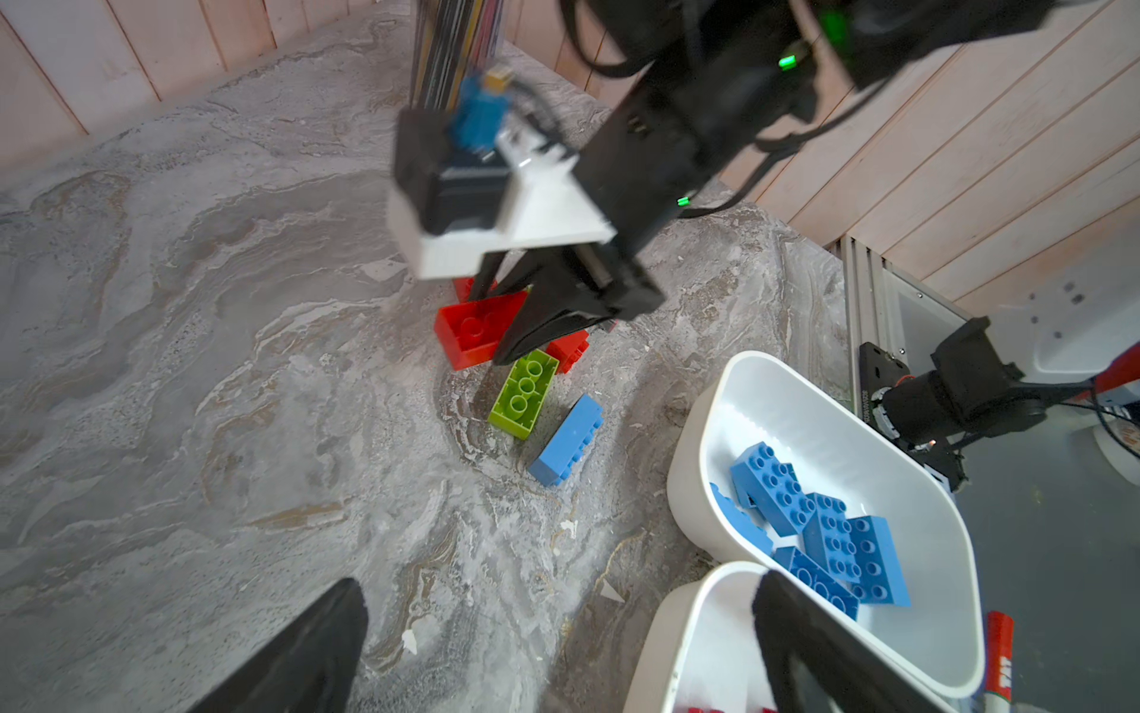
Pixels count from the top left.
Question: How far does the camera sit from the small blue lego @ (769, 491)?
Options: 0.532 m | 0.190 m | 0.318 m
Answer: 0.318 m

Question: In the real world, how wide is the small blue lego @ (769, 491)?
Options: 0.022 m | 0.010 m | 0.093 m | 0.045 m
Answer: 0.045 m

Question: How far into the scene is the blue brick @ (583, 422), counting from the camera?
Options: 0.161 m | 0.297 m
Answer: 0.297 m

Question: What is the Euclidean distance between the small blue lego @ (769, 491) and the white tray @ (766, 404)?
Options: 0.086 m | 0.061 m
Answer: 0.086 m

